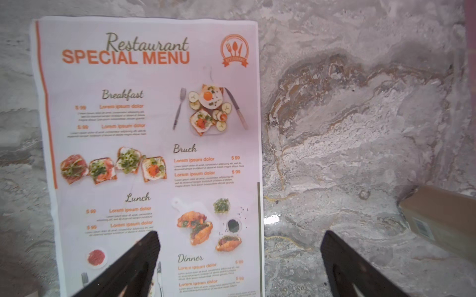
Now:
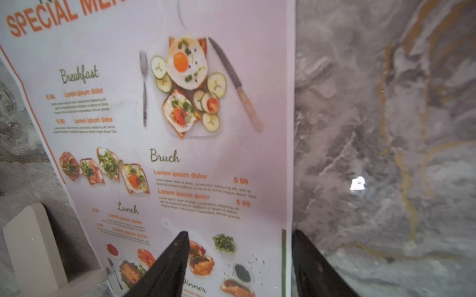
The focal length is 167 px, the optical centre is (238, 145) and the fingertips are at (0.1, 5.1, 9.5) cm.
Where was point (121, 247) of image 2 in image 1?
[112, 247]
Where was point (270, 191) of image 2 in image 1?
[251, 161]
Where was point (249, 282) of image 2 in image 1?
[238, 231]
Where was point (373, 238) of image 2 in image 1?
[269, 192]
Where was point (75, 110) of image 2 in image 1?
[107, 118]
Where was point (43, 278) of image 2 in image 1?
out of view
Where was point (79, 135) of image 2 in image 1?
[102, 138]
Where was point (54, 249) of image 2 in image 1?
out of view
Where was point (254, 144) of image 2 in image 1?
[244, 136]
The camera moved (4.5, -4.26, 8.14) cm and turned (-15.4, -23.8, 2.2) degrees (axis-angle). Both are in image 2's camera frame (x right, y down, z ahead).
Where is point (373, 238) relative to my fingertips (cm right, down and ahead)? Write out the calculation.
Match in image 1: (269, 192)
Lens distortion: small
With the camera's turn undone = (269, 192) rotated by (15.4, 23.8, -2.2) degrees = (350, 147)
Shift in y = 147 − 238 = -91 px
Pixels from centre = 147 − 145 = 2 px
Depth = (focal length × move down − pixels from centre × move ahead) ÷ shift = (167 × (-4.26) − 2 × 8.14) ÷ (-91) = (-711.42 − 16.28) ÷ (-91) = -727.7 ÷ (-91) = 8.0 cm
Right of the camera ≈ 6.5 cm
Down from the camera ≈ 4.2 cm
Offset = (right, down, depth) − fingertips = (6.5, 4.2, 8.0) − (0.1, 5.1, 9.5) = (6.4, -0.9, -1.5) cm
Between the fingers? no
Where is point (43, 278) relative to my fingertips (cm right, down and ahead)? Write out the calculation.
Match in image 1: out of view, so can't triangulate
Estimated depth ≈ 18.4 cm
Right of the camera ≈ -21.5 cm
Down from the camera ≈ 13.7 cm
Offset = (right, down, depth) − fingertips = (-21.5, 13.7, 18.4) − (0.1, 5.1, 9.5) = (-21.6, 8.6, 8.9) cm
Between the fingers? no
